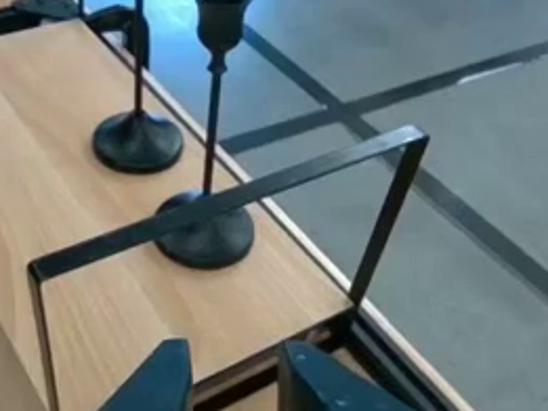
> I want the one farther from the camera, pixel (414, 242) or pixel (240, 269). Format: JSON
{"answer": "pixel (414, 242)"}
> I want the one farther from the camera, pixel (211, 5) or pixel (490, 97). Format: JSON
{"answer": "pixel (490, 97)"}
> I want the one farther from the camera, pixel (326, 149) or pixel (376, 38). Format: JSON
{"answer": "pixel (376, 38)"}
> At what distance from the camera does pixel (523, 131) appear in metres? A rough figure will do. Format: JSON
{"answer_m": 2.1}
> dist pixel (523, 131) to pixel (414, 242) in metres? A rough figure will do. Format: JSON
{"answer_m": 0.7}
